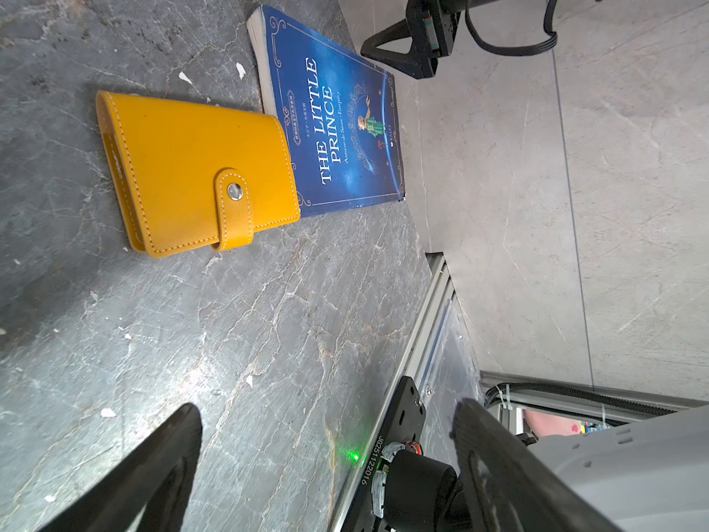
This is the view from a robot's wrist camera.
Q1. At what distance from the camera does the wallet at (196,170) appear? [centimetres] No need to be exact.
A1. 16 cm

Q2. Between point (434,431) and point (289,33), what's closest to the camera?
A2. point (289,33)

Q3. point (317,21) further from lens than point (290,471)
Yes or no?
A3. yes

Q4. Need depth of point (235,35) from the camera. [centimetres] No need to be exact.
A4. 20 cm

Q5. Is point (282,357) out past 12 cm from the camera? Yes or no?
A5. yes

